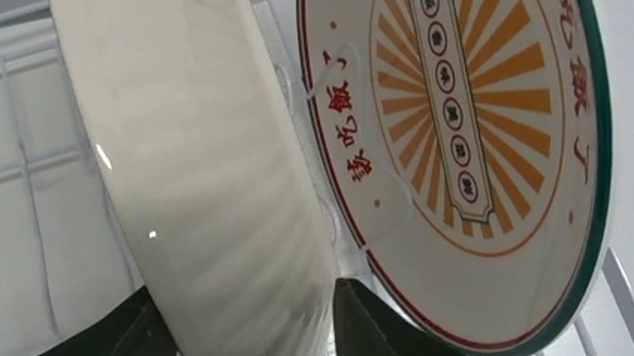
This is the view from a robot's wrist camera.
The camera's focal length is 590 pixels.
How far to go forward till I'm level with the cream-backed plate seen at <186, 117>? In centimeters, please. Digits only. 1.8
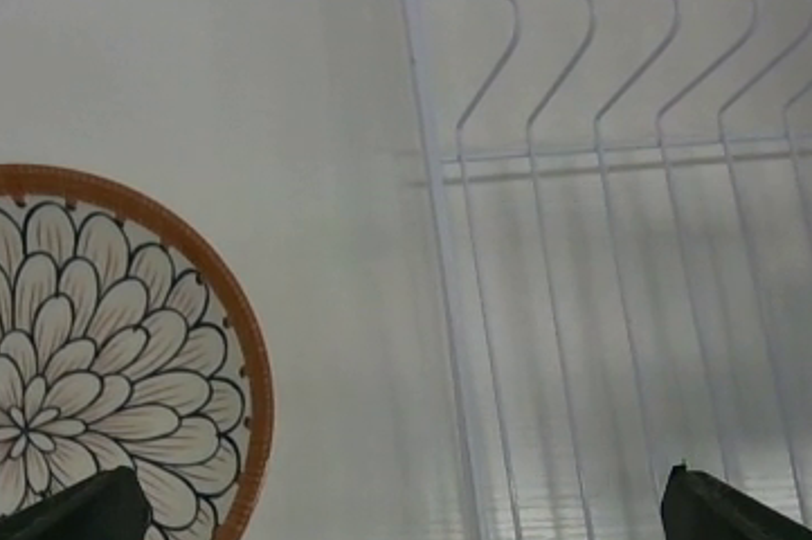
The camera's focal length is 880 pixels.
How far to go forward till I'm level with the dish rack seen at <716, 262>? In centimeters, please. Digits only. 22.0
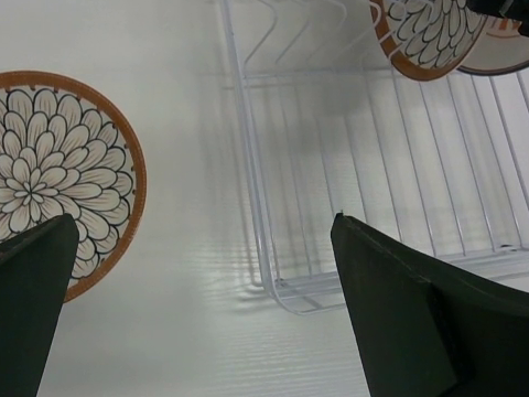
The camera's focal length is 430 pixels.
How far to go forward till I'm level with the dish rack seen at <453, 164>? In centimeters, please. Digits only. 20.5
